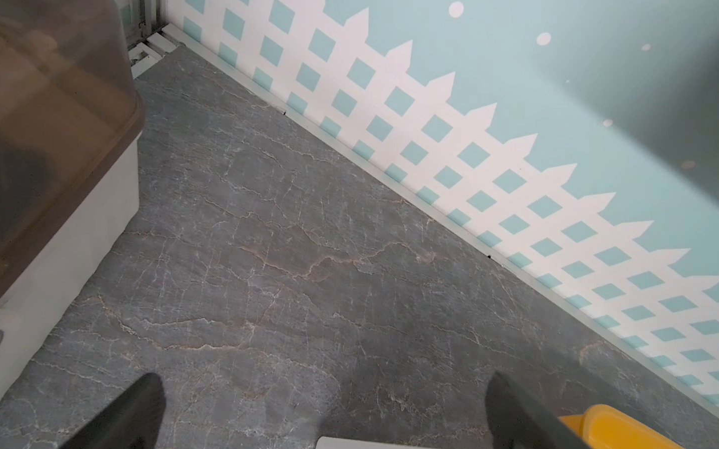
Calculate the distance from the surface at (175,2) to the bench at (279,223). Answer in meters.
0.333 m
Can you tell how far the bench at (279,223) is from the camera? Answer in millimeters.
382 mm
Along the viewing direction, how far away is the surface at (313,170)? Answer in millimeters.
437 mm
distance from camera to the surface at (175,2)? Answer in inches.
16.7 in
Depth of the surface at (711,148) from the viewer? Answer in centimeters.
38.1 cm
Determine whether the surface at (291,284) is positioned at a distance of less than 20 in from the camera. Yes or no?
Yes
